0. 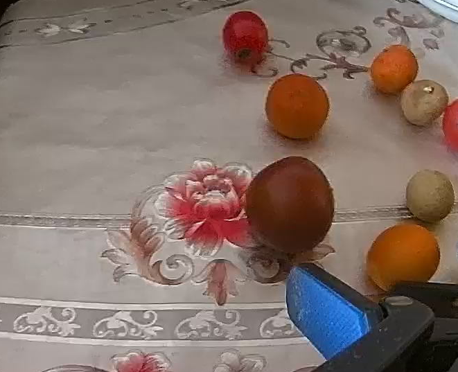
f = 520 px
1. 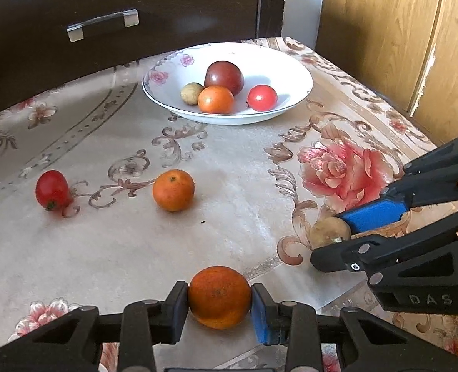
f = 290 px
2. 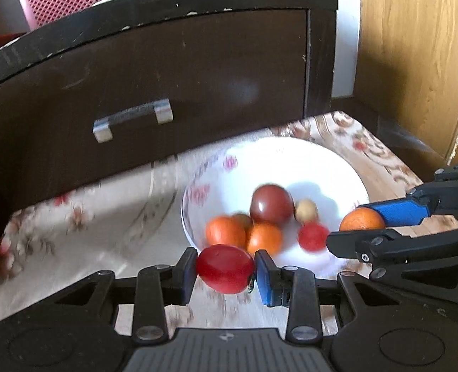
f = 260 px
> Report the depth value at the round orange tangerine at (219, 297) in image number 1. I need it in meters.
0.132 m
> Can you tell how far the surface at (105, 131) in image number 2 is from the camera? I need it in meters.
0.264 m
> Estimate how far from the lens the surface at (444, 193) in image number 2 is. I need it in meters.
0.116 m
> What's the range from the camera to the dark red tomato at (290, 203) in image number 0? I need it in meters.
0.222 m
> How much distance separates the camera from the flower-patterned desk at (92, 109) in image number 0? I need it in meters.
0.295 m
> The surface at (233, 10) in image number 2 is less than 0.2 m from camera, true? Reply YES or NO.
NO
